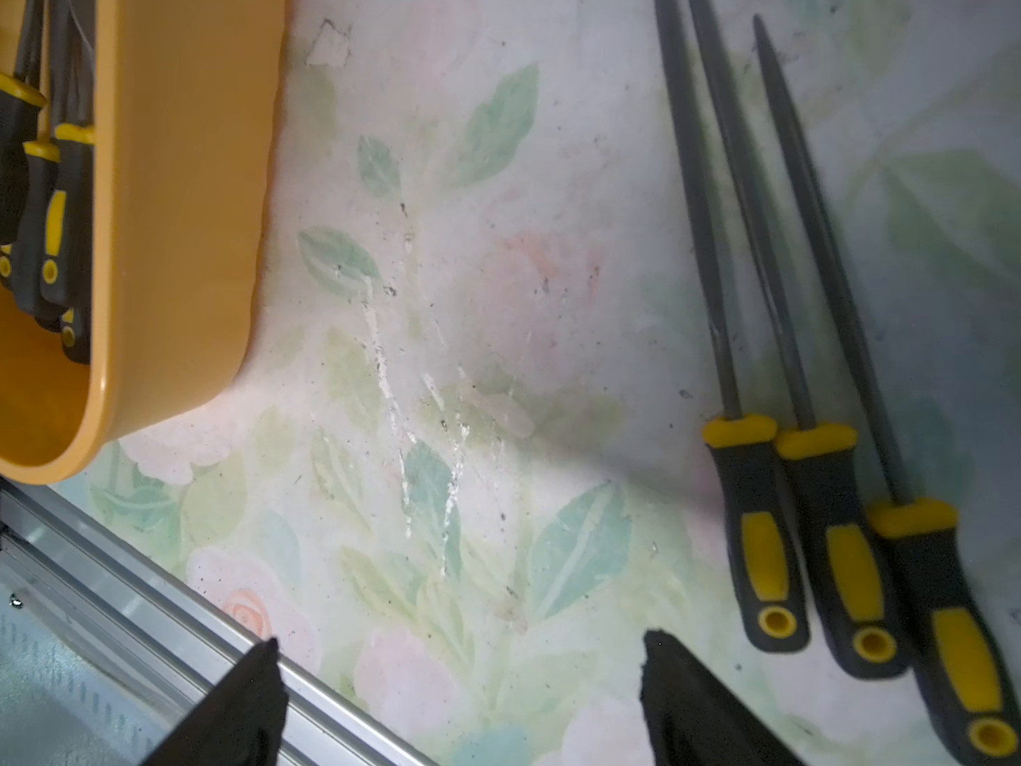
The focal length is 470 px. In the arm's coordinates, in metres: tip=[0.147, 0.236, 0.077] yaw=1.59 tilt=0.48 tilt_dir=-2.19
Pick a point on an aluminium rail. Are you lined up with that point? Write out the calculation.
Aluminium rail: at (139, 607)
Going straight down, the gripper lands at: (526, 510)
Offset right in the picture ≈ -0.203 m
Offset up in the picture ≈ -0.086 m
Picture right, in the arm's axes = (cos(yaw), sin(yaw)) = (cos(1.59), sin(1.59)) = (-0.019, 1.000)
Picture up, in the arm's axes = (-sin(yaw), cos(yaw)) = (-1.000, -0.019)
Move = offset right × picture right + offset up × picture up = -0.203 × (-0.019, 1.000) + (-0.086) × (-1.000, -0.019) = (0.090, -0.201) m
Target = tip + move = (0.147, 0.236) + (0.090, -0.201) = (0.237, 0.035) m
Distance to move = √(0.090² + (-0.201)²) = 0.220 m
Lined up (within 0.02 m)? 0.220 ≥ 0.02, so no
